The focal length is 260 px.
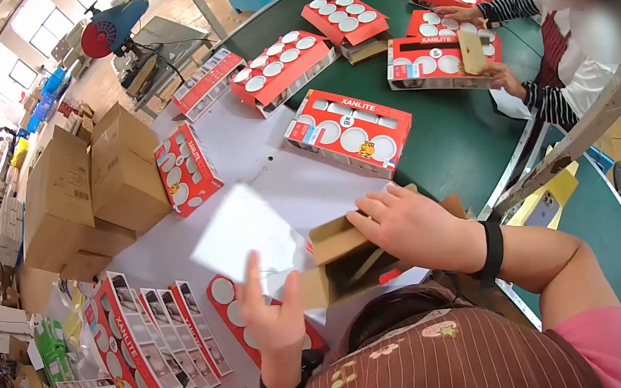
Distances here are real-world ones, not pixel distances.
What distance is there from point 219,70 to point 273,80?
0.31 metres

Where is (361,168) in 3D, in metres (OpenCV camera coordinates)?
(0.135, -0.066, 0.678)

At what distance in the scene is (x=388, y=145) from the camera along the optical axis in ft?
2.08

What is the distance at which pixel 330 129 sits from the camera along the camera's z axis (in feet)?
2.28

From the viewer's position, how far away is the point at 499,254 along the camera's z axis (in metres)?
0.23

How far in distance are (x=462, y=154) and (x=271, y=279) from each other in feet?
2.04

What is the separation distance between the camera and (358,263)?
613mm

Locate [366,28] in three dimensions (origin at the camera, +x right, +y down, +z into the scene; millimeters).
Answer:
(208, -590, 782)

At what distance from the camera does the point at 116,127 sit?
0.70 m

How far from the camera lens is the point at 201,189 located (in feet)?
2.49

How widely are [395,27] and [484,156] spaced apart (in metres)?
0.81

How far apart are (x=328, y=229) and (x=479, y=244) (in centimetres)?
21.0

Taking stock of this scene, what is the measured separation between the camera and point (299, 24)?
97.9 centimetres

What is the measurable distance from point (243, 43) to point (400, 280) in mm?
1156

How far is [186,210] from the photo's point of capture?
75.9 cm

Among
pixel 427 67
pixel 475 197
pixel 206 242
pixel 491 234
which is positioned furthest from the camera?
pixel 427 67

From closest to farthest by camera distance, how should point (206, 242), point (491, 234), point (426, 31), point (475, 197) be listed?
point (491, 234), point (206, 242), point (475, 197), point (426, 31)

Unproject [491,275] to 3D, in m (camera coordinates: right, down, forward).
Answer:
(0.203, 0.092, 0.229)

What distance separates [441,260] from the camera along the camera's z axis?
25.7 centimetres

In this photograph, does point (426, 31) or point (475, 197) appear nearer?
point (475, 197)

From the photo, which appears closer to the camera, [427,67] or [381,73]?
[427,67]

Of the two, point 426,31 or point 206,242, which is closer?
point 206,242

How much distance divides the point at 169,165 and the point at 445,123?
3.004 feet
